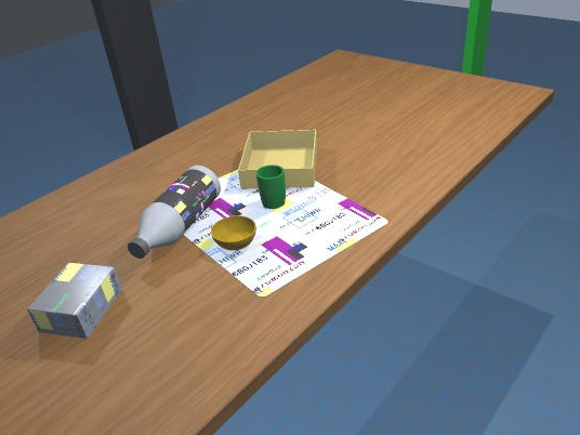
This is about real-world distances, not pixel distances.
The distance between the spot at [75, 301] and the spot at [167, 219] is 19 centimeters.
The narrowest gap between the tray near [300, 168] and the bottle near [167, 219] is 5 centimeters.
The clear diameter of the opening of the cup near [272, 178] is 4 centimeters.
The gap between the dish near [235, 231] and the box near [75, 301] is 15 centimeters.
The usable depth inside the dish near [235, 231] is 2 centimeters.
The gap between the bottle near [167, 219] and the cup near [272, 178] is 7 centimeters.
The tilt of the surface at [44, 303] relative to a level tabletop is 0°.
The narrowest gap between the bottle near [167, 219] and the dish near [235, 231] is 4 centimeters.
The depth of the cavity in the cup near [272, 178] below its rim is 6 centimeters.
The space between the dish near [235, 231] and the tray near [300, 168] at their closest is 12 centimeters.
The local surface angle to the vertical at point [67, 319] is 1°.
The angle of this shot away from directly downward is 56°.
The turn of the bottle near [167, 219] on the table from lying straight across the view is 68°.
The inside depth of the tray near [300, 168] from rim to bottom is 4 centimeters.
